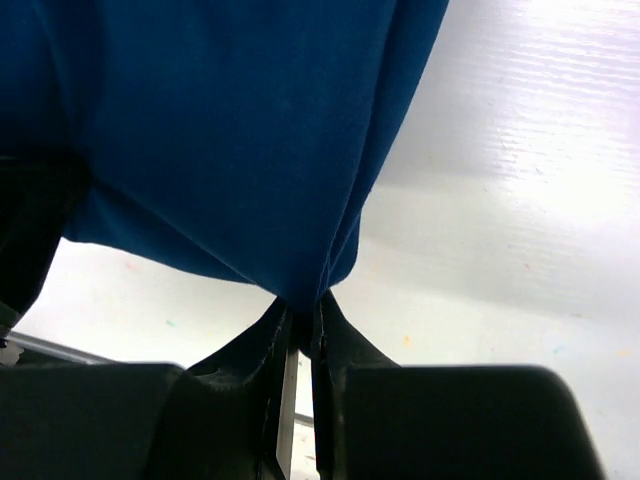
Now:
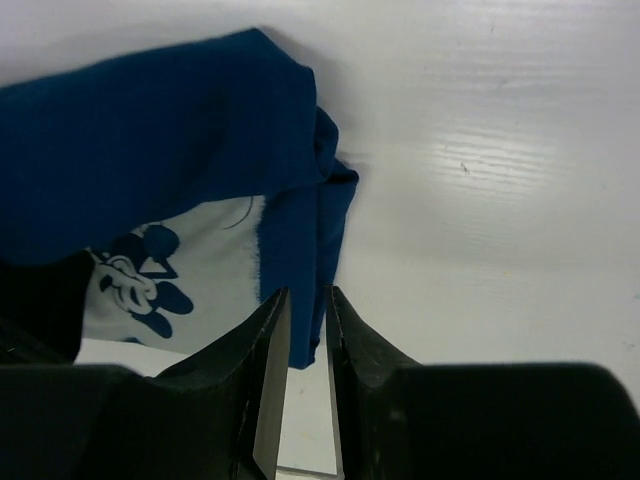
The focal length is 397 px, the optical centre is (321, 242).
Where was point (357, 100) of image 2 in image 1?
out of view
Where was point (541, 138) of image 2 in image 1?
out of view
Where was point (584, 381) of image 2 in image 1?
on the gripper
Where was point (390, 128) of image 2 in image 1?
out of view
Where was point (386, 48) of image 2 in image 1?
out of view
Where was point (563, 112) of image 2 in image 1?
out of view
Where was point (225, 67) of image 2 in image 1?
out of view
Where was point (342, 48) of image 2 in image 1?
out of view
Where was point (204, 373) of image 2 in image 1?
on the gripper
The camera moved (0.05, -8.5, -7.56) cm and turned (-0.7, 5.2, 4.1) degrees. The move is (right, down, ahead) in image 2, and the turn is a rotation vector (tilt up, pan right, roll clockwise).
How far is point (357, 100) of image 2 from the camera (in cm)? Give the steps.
Same point in image 1: out of view, so can't triangulate
Depth by eye ≈ 19.3 cm
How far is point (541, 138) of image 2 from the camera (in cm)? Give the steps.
Same point in image 1: out of view, so can't triangulate
Depth by eye ≈ 19.3 cm
